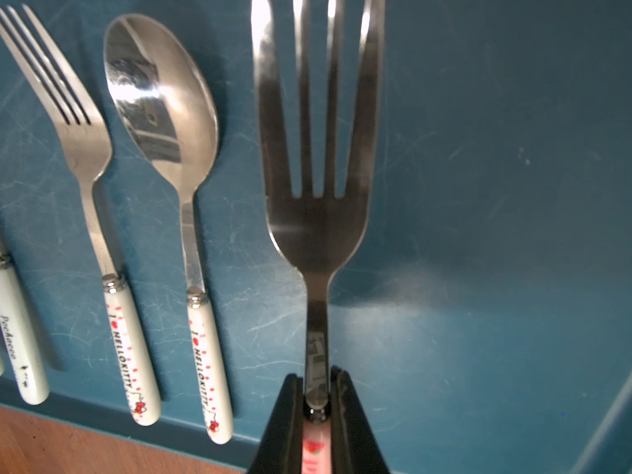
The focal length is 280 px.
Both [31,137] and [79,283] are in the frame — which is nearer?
[31,137]

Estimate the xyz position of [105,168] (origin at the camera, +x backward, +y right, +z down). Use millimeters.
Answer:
(-116, -87, -27)

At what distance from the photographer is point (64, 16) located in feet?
0.323

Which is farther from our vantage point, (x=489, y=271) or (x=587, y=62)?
(x=489, y=271)

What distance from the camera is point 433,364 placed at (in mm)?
123

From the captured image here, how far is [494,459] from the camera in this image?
0.137 m

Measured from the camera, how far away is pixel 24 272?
0.144 meters

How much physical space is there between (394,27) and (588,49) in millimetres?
56

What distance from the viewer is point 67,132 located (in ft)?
0.366

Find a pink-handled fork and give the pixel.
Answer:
(316,228)

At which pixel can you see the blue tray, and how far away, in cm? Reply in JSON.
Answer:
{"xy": [537, 202], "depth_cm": 9.5}

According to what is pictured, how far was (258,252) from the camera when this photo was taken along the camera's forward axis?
0.118 meters

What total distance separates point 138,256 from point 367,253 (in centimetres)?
10.3

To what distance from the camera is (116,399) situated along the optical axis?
169 millimetres

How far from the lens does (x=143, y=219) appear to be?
0.399 ft

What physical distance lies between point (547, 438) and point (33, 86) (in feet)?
0.840

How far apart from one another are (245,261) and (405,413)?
103mm

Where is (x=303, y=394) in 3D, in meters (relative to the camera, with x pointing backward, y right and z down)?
(-0.085, -0.004, 0.044)

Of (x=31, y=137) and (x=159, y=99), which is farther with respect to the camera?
(x=31, y=137)
